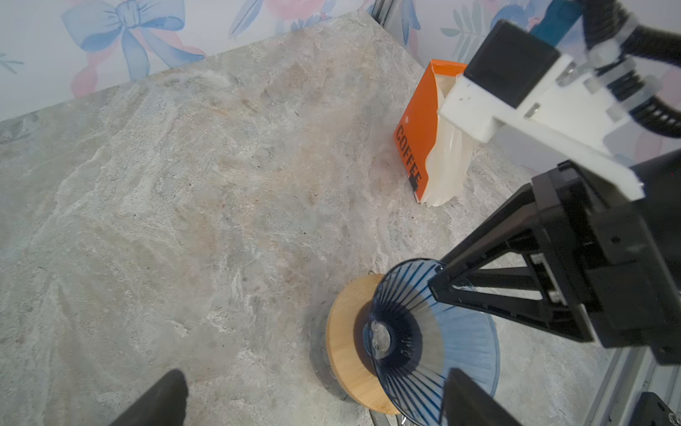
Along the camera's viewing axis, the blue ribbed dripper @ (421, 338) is 22 cm out.
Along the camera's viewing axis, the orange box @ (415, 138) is 43 cm out.
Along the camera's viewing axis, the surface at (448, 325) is 21 cm out.
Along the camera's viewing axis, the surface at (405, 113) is 45 cm out.
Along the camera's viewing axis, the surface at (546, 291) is 16 cm out.
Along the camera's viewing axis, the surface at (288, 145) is 42 cm out.
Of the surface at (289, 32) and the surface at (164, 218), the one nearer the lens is the surface at (164, 218).
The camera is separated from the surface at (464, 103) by 15 cm.
